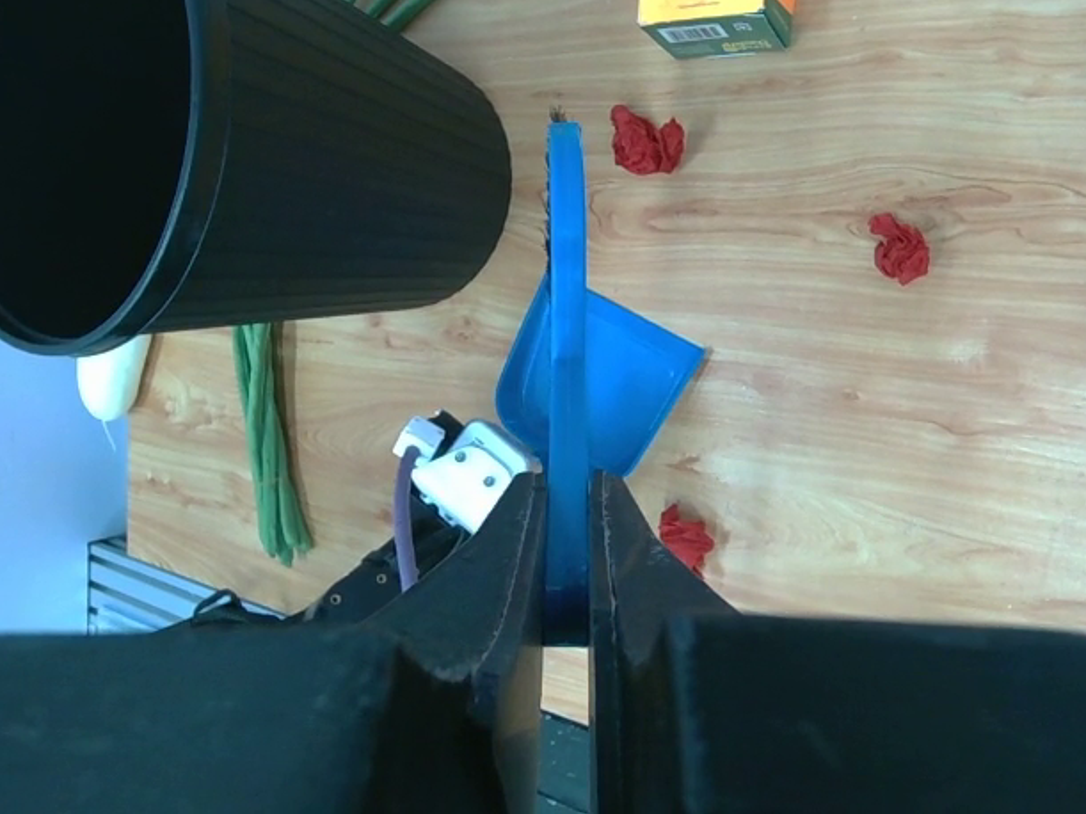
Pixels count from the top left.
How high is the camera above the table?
47.4cm.
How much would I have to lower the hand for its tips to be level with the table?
34.6cm.
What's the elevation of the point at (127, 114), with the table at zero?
16.8cm.
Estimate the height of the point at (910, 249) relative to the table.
1.9cm.
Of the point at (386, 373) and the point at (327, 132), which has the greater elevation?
The point at (327, 132).
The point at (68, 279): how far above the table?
22.1cm.
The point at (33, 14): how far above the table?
22.8cm.
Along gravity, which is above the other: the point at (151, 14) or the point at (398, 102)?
The point at (151, 14).
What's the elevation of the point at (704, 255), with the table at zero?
0.0cm.
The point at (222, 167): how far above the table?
25.7cm.
